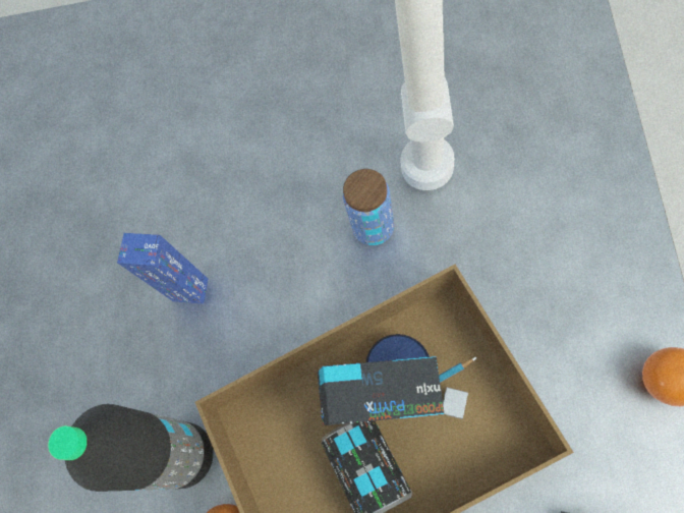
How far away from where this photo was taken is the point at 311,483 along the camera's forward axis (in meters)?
0.842

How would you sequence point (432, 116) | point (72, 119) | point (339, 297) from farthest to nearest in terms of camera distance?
point (72, 119)
point (339, 297)
point (432, 116)

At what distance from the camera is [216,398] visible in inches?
32.99

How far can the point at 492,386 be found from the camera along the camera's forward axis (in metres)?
0.854

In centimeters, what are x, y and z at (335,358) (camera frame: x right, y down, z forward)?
(-0.9, 14.1, 89.1)

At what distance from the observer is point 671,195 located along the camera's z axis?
6.106 ft

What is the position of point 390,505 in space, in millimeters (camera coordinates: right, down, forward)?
(56, 289, 755)

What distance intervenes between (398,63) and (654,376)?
0.585 meters

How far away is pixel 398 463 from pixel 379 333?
0.172m

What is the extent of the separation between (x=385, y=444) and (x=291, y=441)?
13.7cm

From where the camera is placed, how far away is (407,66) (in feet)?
2.319

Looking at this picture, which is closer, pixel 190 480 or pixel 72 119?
pixel 190 480

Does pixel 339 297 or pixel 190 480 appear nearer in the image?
pixel 190 480

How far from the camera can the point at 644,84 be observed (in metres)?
1.981

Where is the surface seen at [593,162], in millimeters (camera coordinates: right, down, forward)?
(357, -134, 939)

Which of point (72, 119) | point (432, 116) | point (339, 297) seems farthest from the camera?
point (72, 119)

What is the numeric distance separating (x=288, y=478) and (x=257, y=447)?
0.060 m

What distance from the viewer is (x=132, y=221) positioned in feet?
3.299

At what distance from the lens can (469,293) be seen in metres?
0.824

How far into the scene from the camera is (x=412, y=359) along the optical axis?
2.453 ft

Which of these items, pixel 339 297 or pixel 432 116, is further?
pixel 339 297

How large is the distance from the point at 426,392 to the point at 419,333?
0.157 metres

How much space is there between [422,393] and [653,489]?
312mm
